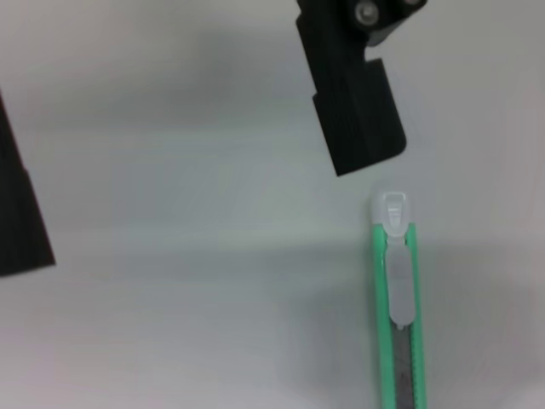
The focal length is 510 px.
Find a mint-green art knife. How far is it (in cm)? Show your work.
Position in the image: (394, 232)
Edge pixels: (376, 300), (419, 298)
Apparent size = sqrt((419 - 376)^2 + (300 - 298)^2) = 43 px
Real size: about 1.7 cm
Depth = focal length * real size / apparent size = 510 * 1.7 / 43 = 20.2 cm
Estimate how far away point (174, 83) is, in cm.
20.9
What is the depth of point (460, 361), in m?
0.193
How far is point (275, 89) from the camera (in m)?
0.209
